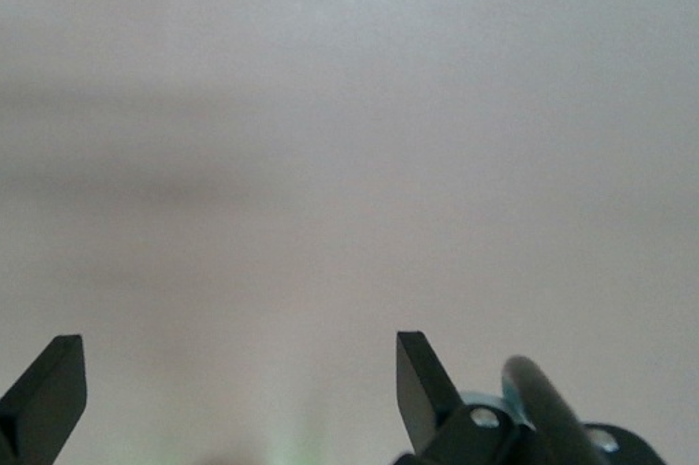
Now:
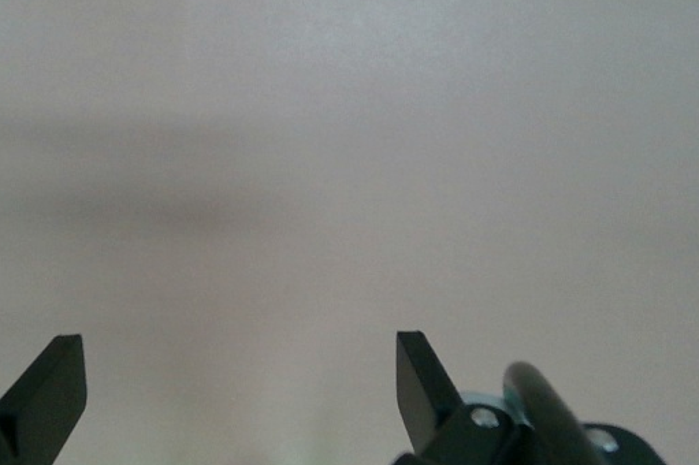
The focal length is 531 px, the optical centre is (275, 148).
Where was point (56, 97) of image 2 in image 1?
[34, 78]
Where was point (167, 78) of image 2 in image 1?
[150, 58]
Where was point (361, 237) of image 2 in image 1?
[352, 222]
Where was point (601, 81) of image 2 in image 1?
[599, 62]
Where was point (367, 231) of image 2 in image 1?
[358, 216]
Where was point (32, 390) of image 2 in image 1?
on the gripper
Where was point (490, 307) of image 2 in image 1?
[481, 291]
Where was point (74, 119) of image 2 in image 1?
[53, 101]
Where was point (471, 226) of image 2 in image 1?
[463, 210]
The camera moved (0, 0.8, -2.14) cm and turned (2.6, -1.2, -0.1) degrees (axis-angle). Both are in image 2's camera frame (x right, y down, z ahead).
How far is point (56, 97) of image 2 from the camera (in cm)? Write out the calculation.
Same point in image 1: (34, 78)
Lens distortion: small
Without the rotation = (34, 78) rotated by (-2.6, 1.2, 0.1) degrees = (49, 103)
Shift in x = 49 - 56 = -7 px, too small to triangulate
Depth: about 61.4 cm
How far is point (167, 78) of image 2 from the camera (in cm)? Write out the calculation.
Same point in image 1: (150, 58)
Lens distortion: small
Without the rotation = (150, 58) rotated by (-2.6, 1.2, 0.1) degrees = (163, 83)
Shift in y = 83 - 78 = 5 px, too small to triangulate
Depth: about 61.0 cm
